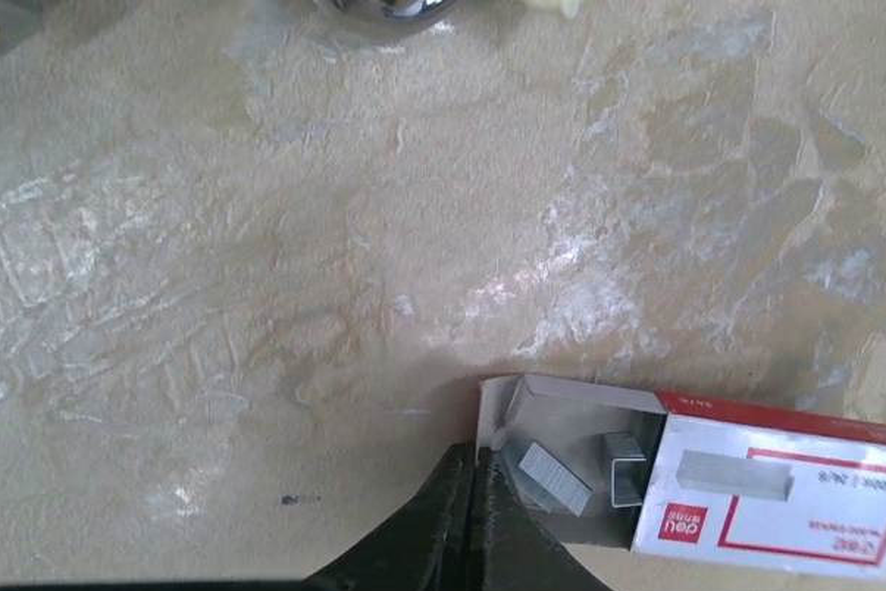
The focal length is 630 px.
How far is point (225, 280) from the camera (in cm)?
12.1
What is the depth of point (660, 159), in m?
0.140
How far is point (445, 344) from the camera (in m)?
0.140
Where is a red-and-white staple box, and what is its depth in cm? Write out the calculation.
Location: (782, 493)
Endpoints: (690, 559), (713, 399)
Span in pixels = sqrt((713 - 690)^2 + (559 - 399)^2) = 162 px
Actual span: about 3.9 cm
Depth = focal length * actual span / span in pixels = 630 * 3.9 / 162 = 15.2 cm
